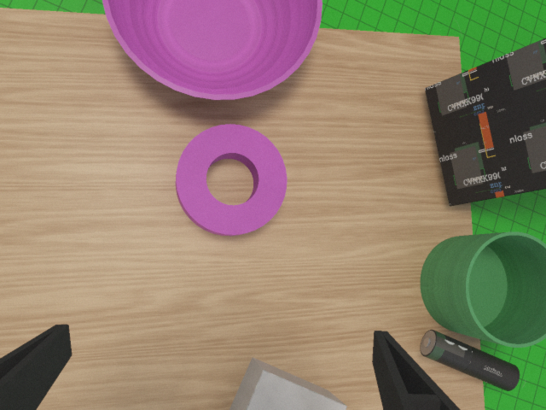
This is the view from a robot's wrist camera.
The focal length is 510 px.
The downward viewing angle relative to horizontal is 77°.
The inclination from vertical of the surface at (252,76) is 41°.
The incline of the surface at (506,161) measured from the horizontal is 66°.
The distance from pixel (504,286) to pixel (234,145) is 213 mm.
